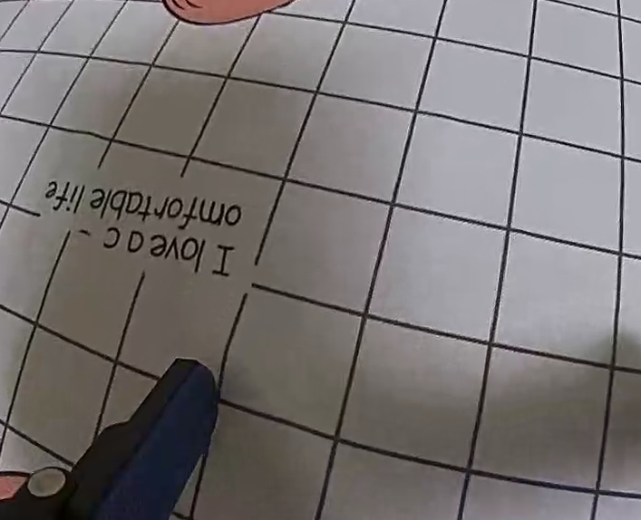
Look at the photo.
- Depth estimate for point x=301, y=382, please. Use millimeters. Return JSON.
- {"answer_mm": 125}
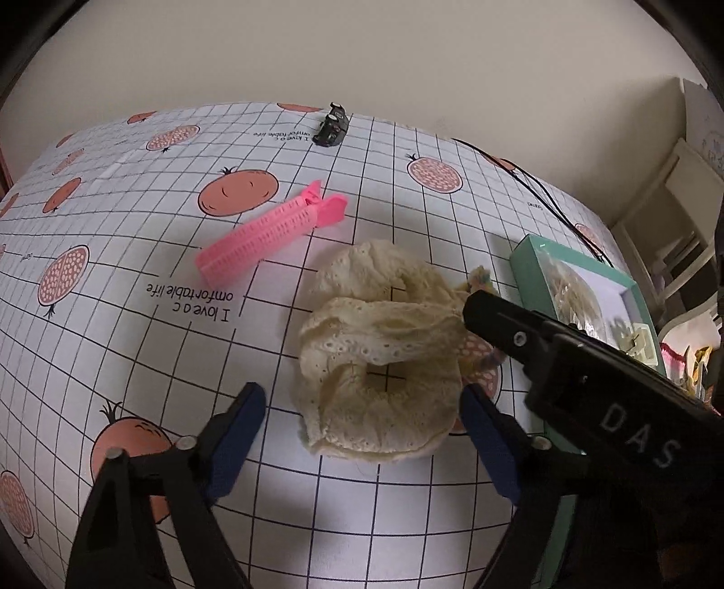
- Depth estimate for point x=488, y=453, please. Use millimeters. Return JSON.
- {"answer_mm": 79}
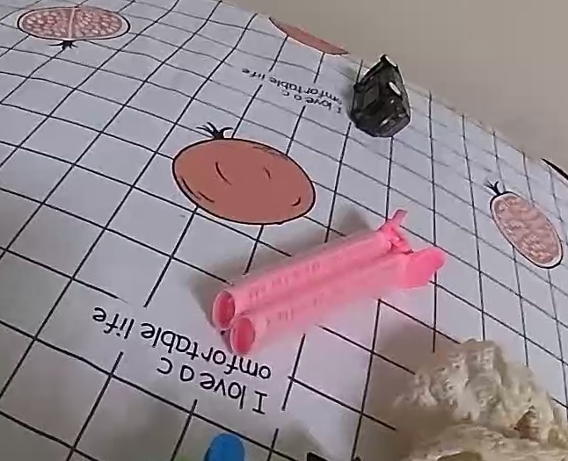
- Depth estimate for point x=229, y=173, please. Use millimeters. Return JSON.
- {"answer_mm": 259}
